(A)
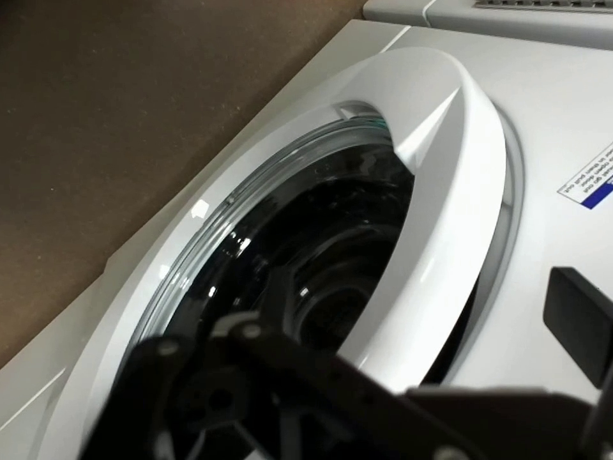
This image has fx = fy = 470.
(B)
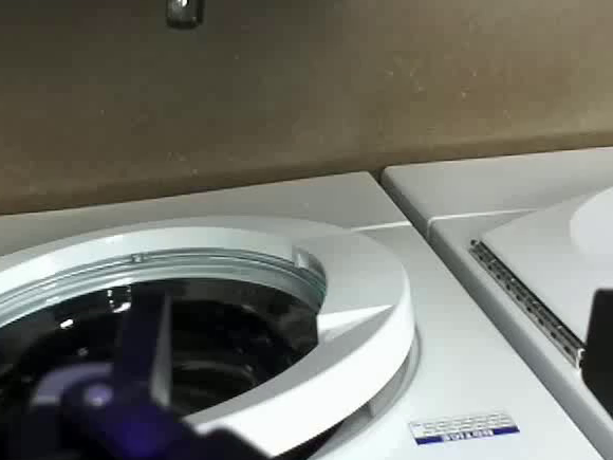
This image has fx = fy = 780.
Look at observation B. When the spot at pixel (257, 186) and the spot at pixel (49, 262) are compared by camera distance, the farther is the spot at pixel (257, 186).
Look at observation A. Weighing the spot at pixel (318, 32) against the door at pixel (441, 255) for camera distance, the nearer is the door at pixel (441, 255).
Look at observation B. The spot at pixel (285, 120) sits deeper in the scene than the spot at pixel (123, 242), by 32.3 cm.
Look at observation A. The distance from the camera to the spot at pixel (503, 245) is 30.1 cm.
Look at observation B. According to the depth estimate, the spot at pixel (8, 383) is 70.5 cm from the camera.
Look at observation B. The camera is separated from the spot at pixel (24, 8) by 104.4 cm.
